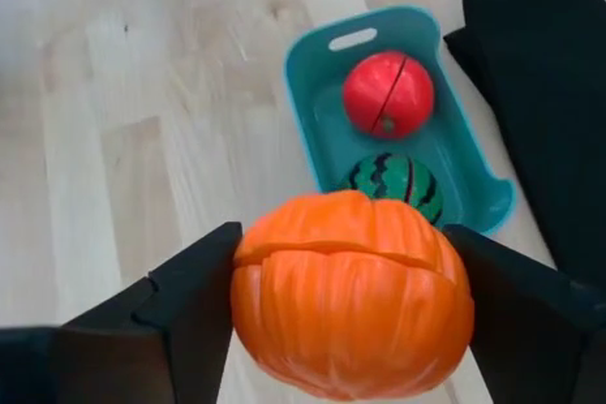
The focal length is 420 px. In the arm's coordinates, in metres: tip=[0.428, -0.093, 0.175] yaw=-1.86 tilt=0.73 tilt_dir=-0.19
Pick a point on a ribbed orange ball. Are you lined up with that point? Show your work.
Ribbed orange ball: at (349, 293)
Where the gripper would land if lowered vertically: (349, 247)
Error right in the picture ≈ 0.000 m
Error up in the picture ≈ -0.016 m
Picture right, in the arm's axes = (cos(yaw), sin(yaw)) = (cos(-1.86), sin(-1.86)) = (-0.285, -0.958)
Picture up, in the arm's axes = (-sin(yaw), cos(yaw)) = (0.958, -0.285)
Move = error right × picture right + error up × picture up = 0.000 × (-0.285, -0.958) + (-0.016) × (0.958, -0.285) = (-0.015, 0.005) m
New position = tip + move = (0.428, -0.093) + (-0.015, 0.005) = (0.413, -0.088) m
Distance to move = √((-0.015)² + 0.005²) = 0.016 m
Lined up (within 0.02 m)? 0.016 < 0.02, so yes
